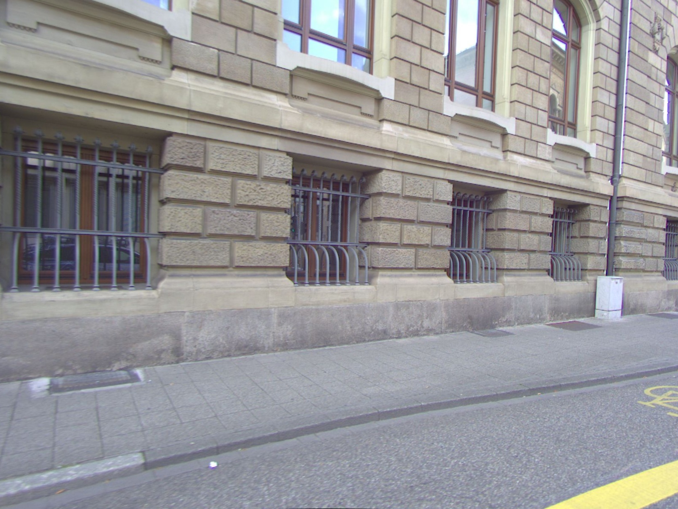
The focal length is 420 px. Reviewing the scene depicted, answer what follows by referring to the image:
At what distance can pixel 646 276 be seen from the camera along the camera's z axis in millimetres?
11690

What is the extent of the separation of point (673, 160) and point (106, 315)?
1675 cm

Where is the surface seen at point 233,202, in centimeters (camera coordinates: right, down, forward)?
(-140, -65, 547)

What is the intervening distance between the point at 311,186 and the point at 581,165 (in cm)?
767

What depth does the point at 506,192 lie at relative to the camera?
8.51 meters

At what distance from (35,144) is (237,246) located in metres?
2.48

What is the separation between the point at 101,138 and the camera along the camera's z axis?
5054mm

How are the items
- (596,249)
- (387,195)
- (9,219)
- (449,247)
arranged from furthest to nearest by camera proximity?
(596,249) > (449,247) > (387,195) > (9,219)

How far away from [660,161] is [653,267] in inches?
135

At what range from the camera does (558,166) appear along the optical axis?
987cm

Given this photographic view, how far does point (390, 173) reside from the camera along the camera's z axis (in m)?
6.81

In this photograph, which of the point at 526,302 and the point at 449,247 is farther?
the point at 526,302

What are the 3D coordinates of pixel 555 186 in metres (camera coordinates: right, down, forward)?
(4.88, -1.47, 9.51)

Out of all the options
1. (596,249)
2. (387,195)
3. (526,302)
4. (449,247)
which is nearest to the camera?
(387,195)

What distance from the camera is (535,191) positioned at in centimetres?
912

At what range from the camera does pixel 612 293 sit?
10296 millimetres

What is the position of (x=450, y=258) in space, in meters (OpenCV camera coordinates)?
(2.57, 0.10, 9.64)

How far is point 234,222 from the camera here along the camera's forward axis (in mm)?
5414

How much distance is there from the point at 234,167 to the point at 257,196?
464mm

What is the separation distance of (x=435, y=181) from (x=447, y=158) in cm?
46

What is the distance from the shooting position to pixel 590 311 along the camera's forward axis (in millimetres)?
10305

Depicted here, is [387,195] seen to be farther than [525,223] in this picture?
No
